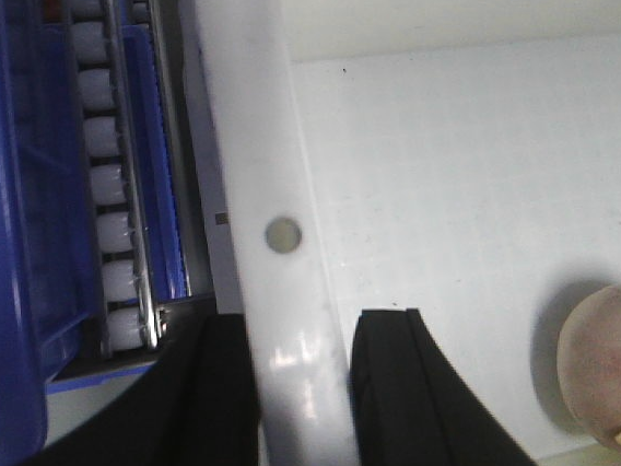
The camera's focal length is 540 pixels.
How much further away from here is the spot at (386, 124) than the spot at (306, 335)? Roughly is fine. Around 229 mm
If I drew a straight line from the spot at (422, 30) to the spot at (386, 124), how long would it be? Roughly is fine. Around 55 mm
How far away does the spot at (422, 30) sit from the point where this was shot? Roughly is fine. Around 297 mm
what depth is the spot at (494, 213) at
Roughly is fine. Around 325 mm
